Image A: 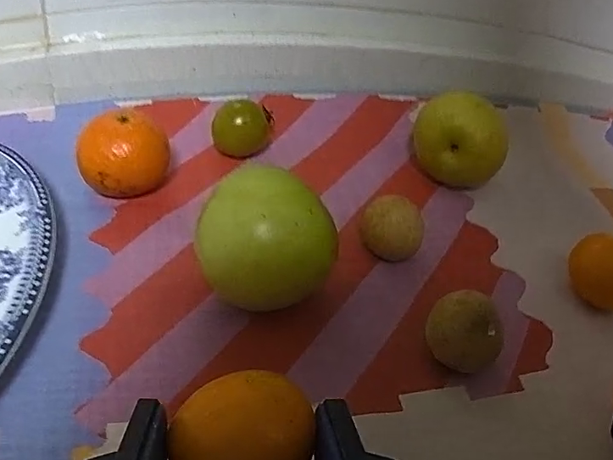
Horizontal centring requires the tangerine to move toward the right.
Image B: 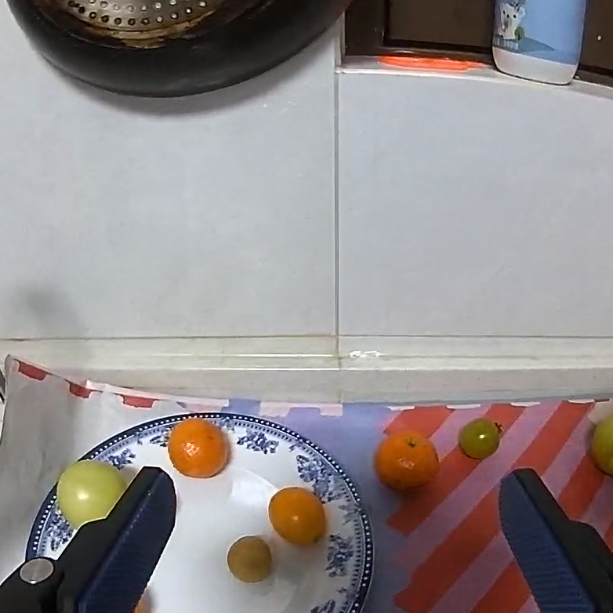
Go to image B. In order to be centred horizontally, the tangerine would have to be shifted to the left.
